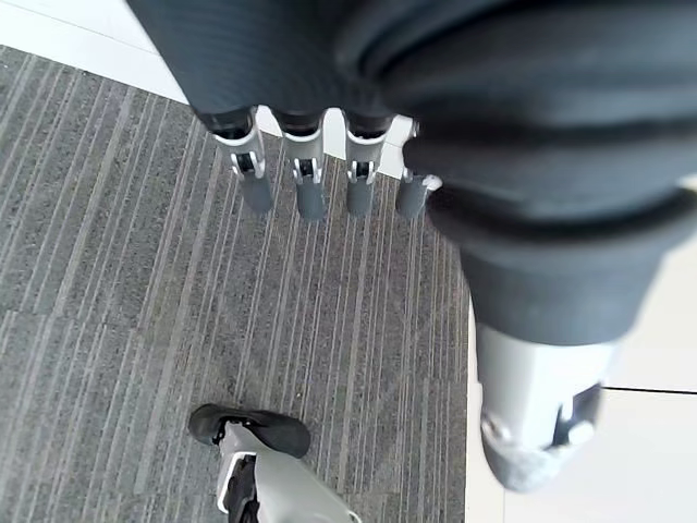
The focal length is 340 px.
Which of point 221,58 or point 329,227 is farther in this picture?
point 329,227

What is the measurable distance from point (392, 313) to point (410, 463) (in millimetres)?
279

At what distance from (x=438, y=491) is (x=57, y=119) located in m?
0.90

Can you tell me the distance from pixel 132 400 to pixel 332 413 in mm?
309

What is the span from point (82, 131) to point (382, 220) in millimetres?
537

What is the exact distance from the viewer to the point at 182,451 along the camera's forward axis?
50.5 cm

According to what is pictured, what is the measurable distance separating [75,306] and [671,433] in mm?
783

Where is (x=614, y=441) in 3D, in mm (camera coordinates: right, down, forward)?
(329, 205, 434)

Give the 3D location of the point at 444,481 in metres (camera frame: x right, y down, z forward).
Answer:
(0.166, 0.378, 0.644)

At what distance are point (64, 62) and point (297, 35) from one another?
748 mm

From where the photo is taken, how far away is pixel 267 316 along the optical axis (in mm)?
591

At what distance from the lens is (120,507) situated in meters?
0.47

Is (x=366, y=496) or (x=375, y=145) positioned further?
(x=366, y=496)

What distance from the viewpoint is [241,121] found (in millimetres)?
102

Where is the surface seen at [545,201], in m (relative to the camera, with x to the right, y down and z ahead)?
(0.025, -0.011, 0.044)

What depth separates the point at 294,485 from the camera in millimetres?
280

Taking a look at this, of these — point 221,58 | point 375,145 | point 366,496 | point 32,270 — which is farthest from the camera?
point 366,496

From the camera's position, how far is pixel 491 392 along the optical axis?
0.07 m

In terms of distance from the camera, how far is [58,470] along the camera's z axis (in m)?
0.45

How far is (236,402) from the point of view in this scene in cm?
54.5

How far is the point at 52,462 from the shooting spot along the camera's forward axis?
17.63 inches

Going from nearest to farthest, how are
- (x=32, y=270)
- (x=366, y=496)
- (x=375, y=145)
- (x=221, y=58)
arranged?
(x=221, y=58) < (x=375, y=145) < (x=32, y=270) < (x=366, y=496)

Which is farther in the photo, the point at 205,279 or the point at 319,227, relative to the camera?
the point at 319,227
